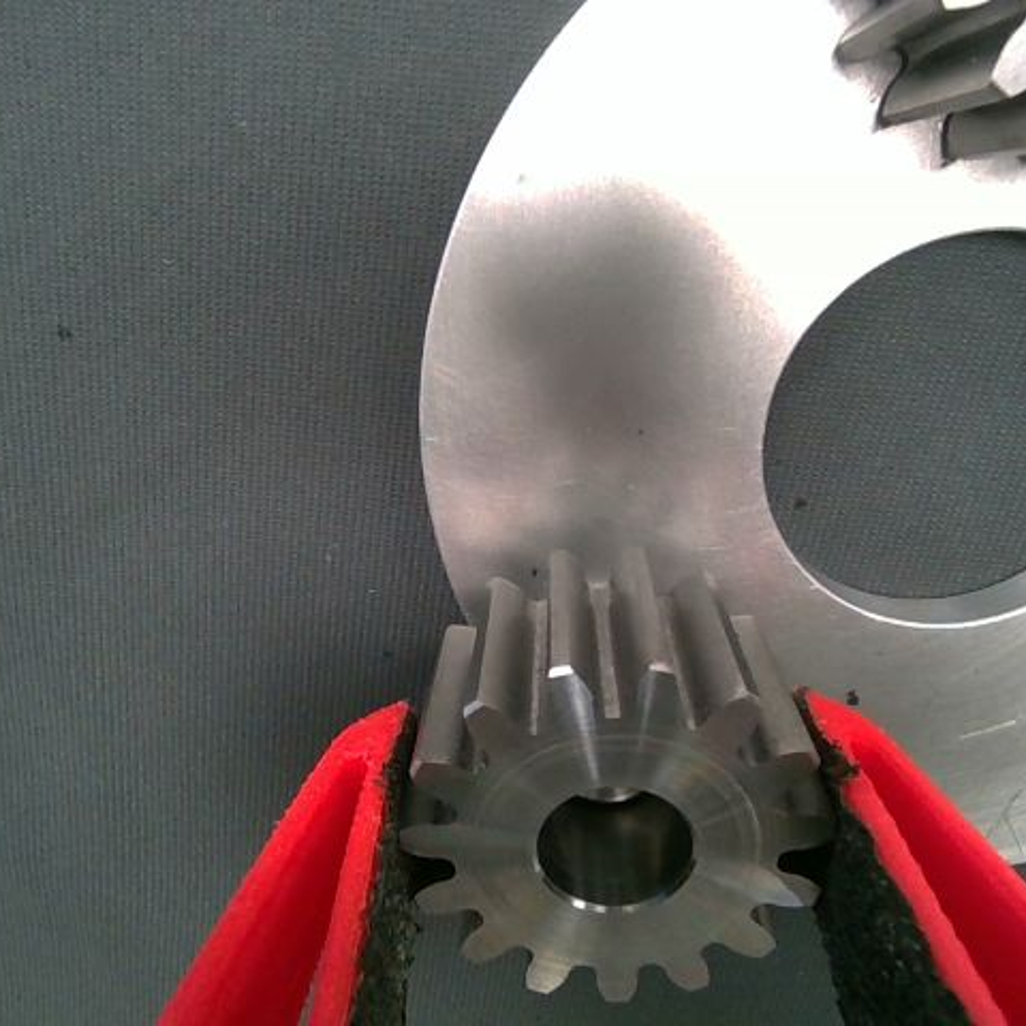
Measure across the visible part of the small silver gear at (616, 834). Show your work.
Real span ≈ 4.4 cm
Edge pixels: (597, 983), (650, 569)
Span in the image = √((650 − 597)² + (983 − 569)²) = 417 px
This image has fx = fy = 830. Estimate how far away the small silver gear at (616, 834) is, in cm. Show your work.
Depth = focal length × real span / span in the image = 830 × 4.4 / 417 = 8.8 cm
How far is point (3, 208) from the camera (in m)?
0.11
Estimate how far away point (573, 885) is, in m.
0.08
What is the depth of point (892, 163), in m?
0.09
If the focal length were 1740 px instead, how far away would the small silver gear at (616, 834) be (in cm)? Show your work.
Depth = focal length × real span / span in the image = 1740 × 4.4 / 417 = 18.4 cm
